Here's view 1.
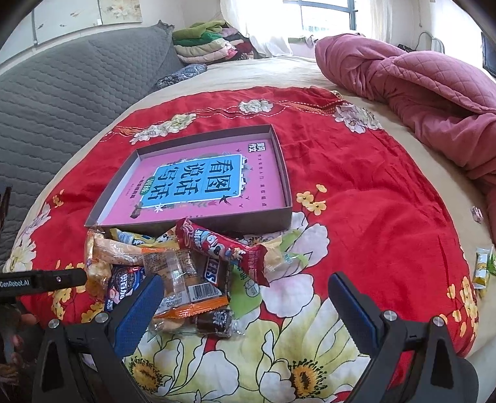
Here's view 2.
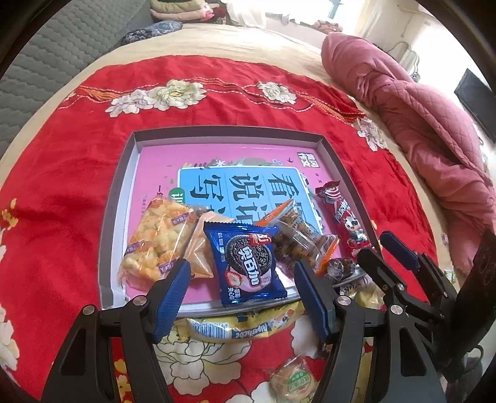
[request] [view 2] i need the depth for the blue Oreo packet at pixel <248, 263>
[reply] Looks like 0.156 meters.
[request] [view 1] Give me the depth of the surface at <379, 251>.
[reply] I'd estimate 0.180 meters.
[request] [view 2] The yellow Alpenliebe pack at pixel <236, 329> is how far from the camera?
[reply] Looks like 0.134 meters.
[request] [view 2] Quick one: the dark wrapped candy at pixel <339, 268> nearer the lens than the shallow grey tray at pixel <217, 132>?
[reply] Yes
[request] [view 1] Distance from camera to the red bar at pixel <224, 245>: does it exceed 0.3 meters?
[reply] No
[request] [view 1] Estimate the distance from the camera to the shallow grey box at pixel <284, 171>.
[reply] About 0.260 meters from the camera.
